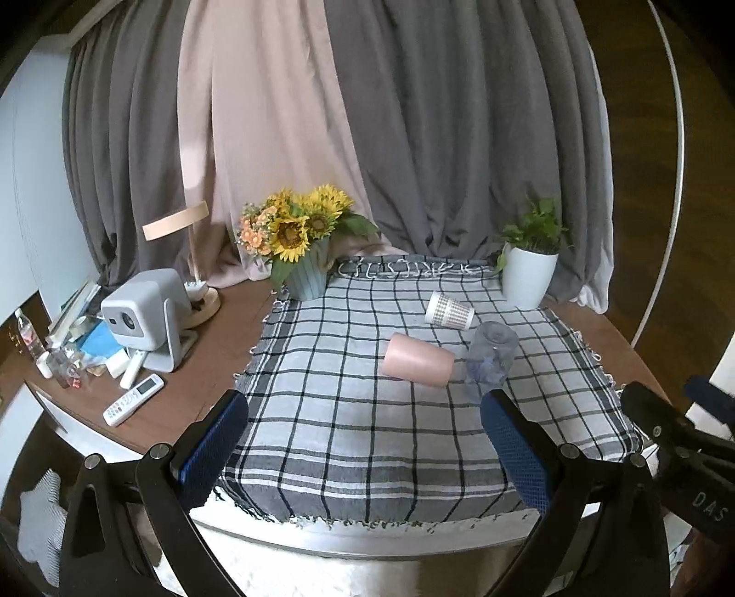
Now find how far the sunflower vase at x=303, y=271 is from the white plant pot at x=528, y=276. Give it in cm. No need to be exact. 53cm
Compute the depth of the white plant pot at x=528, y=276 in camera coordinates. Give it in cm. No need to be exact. 57cm
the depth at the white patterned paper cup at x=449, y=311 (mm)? 547mm
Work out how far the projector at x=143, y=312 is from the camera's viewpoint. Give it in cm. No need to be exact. 40cm
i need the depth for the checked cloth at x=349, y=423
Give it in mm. 395mm
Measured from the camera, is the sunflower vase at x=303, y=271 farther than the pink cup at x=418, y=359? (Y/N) Y
